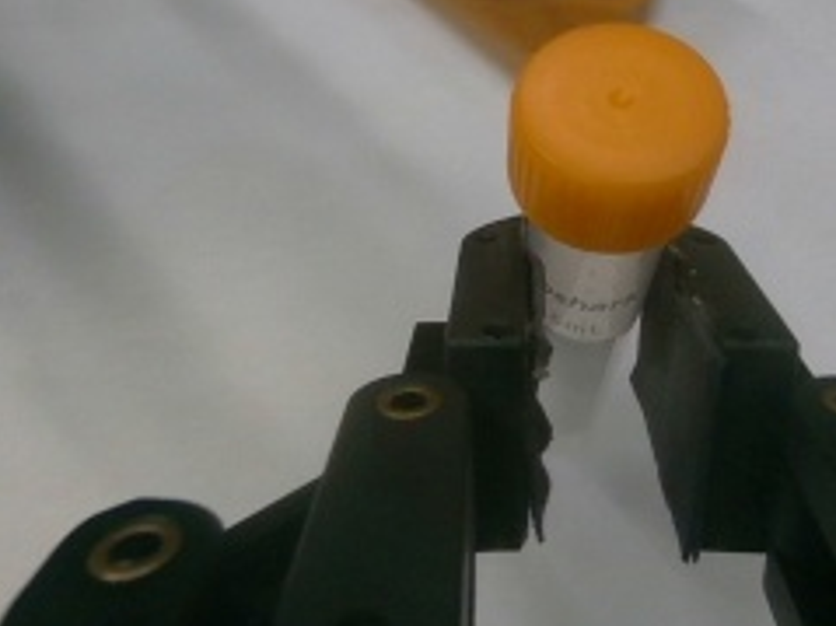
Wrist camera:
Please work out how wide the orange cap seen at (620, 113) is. 1.7 centimetres
